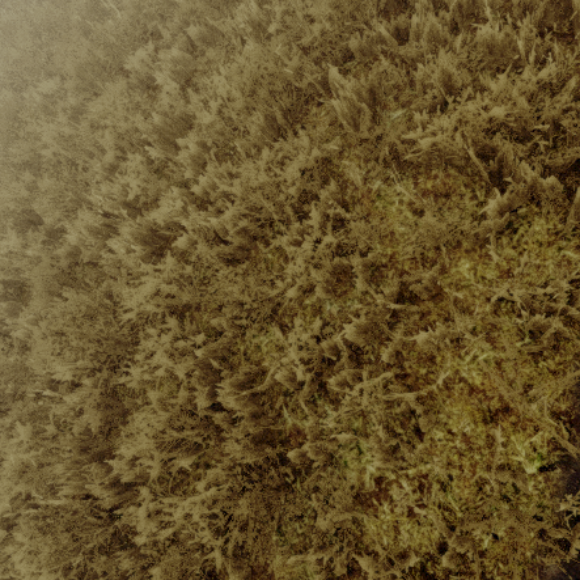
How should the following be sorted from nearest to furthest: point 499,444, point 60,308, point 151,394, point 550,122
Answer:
1. point 499,444
2. point 550,122
3. point 151,394
4. point 60,308

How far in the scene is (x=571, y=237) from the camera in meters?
2.47

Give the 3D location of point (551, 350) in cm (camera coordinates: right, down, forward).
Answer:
(154, 35, 245)

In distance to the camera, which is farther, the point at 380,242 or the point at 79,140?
the point at 79,140

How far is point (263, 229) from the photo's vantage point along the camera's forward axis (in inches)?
142

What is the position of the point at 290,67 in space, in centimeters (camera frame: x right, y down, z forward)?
(0, -178, 326)

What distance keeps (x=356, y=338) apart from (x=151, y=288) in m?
1.60

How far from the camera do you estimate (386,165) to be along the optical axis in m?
3.20

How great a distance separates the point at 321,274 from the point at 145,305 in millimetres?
1365

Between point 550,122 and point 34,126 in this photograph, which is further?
point 34,126

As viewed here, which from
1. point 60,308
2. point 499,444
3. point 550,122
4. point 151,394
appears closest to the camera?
point 499,444

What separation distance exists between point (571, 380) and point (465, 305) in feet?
2.31

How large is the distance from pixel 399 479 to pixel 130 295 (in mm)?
2403

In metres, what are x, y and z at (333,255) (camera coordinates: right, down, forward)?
(0.34, -0.27, 3.20)

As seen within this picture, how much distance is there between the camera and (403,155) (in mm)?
2955

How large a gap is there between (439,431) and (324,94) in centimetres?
281

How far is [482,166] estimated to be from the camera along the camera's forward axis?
2722 millimetres

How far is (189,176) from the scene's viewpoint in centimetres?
393

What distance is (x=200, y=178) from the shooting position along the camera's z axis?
3694 mm

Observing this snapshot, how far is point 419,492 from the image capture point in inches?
103

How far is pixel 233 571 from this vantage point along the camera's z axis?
286 cm

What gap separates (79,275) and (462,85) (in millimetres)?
4159

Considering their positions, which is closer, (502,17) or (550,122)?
(550,122)
